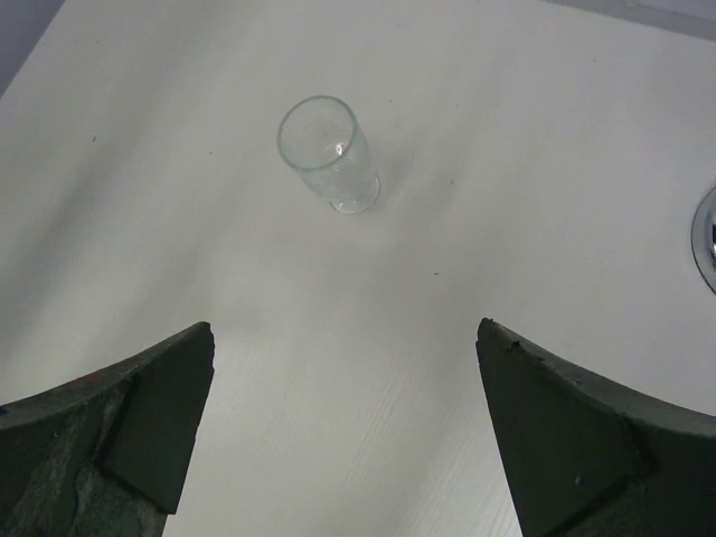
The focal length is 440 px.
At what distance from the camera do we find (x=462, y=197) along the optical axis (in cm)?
42.3

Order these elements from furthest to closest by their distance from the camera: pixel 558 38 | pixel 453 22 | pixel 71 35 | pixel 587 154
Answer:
1. pixel 71 35
2. pixel 453 22
3. pixel 558 38
4. pixel 587 154

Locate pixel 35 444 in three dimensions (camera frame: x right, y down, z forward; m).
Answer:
(-0.048, 0.025, 0.064)

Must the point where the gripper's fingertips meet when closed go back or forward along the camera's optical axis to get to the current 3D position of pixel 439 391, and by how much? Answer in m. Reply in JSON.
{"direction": "forward", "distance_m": 0.238}

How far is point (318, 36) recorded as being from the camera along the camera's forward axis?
0.512m

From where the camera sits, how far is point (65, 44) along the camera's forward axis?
623mm

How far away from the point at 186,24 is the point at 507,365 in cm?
63.2

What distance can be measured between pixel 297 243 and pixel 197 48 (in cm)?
31.0

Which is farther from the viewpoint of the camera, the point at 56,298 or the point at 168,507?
the point at 56,298

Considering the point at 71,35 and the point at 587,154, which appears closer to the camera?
the point at 587,154

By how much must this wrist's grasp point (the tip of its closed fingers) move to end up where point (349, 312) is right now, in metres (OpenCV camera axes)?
(-0.004, 0.019, 0.275)

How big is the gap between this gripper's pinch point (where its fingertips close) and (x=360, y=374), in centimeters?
26.9

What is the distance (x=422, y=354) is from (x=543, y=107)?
0.265 m

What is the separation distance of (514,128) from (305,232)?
23.1 cm

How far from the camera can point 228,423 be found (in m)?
0.429

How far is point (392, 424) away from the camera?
390mm

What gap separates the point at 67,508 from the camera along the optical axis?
2.81 inches

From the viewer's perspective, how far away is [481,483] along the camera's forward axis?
36.2cm

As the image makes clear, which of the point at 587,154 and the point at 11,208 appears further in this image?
the point at 11,208

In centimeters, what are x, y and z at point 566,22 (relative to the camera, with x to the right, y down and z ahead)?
(21.1, -25.2, 43.8)

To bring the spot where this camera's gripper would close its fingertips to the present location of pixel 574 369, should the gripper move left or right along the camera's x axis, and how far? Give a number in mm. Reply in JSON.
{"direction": "right", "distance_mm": 55}

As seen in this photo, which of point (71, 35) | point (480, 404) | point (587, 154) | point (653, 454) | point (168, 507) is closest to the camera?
point (653, 454)

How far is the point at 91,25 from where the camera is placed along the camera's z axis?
24.35 inches

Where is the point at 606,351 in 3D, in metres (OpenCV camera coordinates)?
(0.207, 0.066, 0.361)

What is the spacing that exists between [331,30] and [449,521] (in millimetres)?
523

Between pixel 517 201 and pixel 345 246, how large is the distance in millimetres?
170

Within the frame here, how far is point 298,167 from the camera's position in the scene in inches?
13.64
